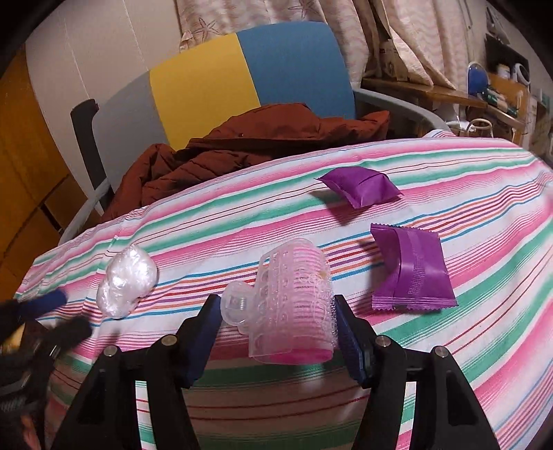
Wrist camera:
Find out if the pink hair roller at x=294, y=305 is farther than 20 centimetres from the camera No.
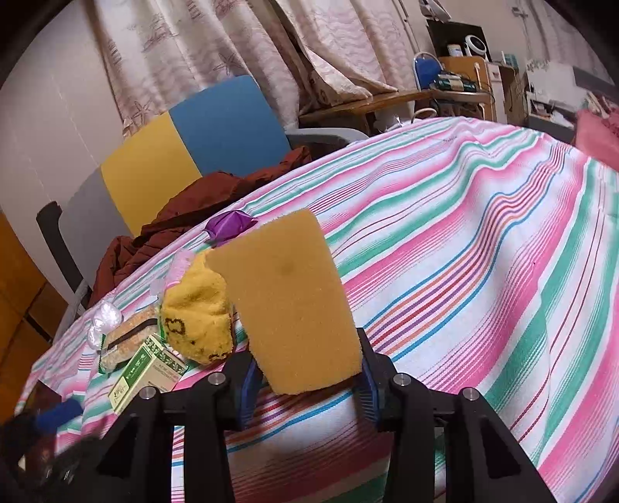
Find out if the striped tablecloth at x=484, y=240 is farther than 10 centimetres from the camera Yes.
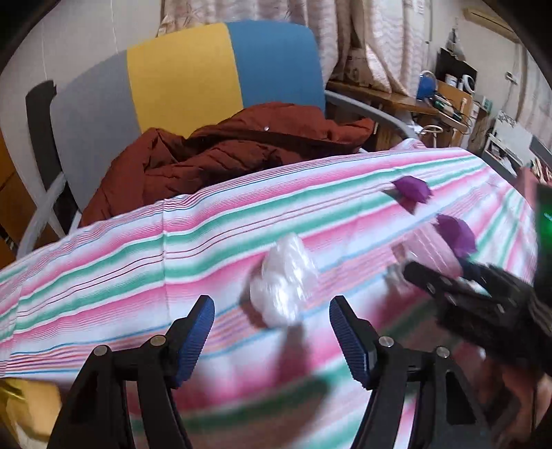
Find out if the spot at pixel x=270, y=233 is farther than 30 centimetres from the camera No.
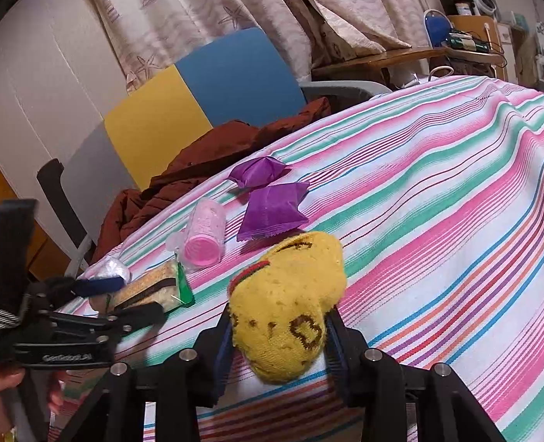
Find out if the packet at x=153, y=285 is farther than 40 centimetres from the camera No.
